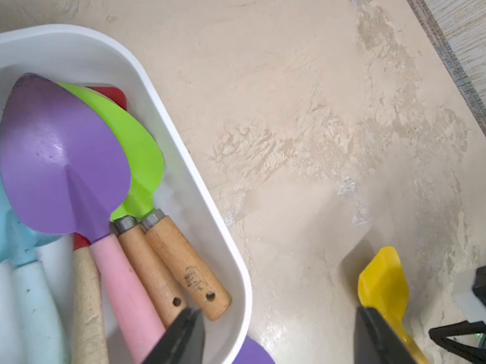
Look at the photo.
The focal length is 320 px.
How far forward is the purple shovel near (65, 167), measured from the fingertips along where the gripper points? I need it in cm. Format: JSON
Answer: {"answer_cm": 12.0}
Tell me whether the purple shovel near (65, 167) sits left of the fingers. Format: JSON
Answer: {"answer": true}
